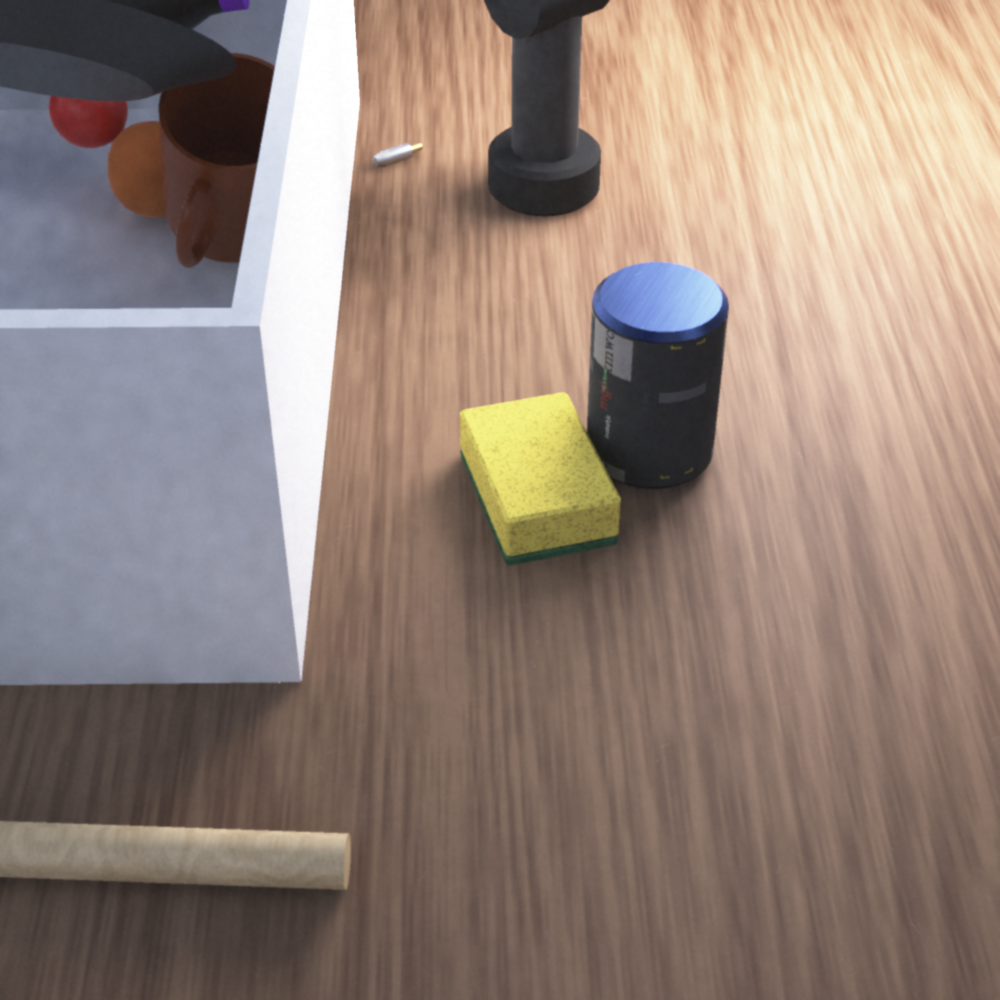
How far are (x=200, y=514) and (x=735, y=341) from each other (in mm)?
423

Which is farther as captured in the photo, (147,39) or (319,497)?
(319,497)

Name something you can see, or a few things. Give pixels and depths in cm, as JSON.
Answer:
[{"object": "can", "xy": [656, 373], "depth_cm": 91.0}, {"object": "mug", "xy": [219, 138], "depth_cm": 113.5}]

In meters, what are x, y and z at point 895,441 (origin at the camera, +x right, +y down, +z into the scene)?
(0.233, -0.034, 1.001)

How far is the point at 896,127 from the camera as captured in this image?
1278mm

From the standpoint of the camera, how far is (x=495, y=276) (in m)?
1.13

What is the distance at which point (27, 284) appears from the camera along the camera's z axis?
1.12m

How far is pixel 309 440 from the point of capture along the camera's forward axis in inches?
35.88

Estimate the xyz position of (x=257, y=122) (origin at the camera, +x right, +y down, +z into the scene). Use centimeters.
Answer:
(-15.9, -24.8, 111.7)

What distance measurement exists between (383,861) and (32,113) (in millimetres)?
751

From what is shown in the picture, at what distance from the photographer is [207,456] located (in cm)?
76.0

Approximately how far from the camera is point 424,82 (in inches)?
52.43

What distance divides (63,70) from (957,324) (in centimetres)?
56.8

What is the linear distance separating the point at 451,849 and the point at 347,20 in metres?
0.66

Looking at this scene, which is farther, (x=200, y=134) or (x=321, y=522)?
(x=200, y=134)

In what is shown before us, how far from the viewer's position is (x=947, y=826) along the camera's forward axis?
0.79 m

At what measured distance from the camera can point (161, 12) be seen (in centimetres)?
113.0

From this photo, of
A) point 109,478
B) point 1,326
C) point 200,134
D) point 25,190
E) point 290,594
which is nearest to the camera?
point 1,326
